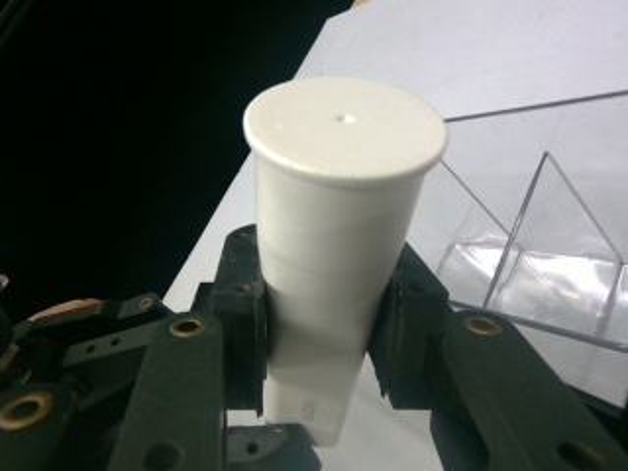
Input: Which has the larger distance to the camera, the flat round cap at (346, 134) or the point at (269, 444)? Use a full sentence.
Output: For the flat round cap at (346, 134) versus the point at (269, 444), the deeper object is the point at (269, 444).
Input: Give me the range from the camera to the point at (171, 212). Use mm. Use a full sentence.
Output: The distance between the lens and the point at (171, 212) is 958 mm.
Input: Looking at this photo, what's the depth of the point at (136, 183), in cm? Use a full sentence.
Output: Looking through the camera, the point at (136, 183) is about 89.7 cm away.
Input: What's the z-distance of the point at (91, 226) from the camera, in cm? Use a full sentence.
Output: The distance from the camera to the point at (91, 226) is 86.4 cm.
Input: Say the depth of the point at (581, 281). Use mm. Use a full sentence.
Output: From the lens, the point at (581, 281) is about 197 mm away.
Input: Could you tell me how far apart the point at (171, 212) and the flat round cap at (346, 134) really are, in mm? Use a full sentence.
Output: The flat round cap at (346, 134) lies at a distance from the point at (171, 212) of about 956 mm.
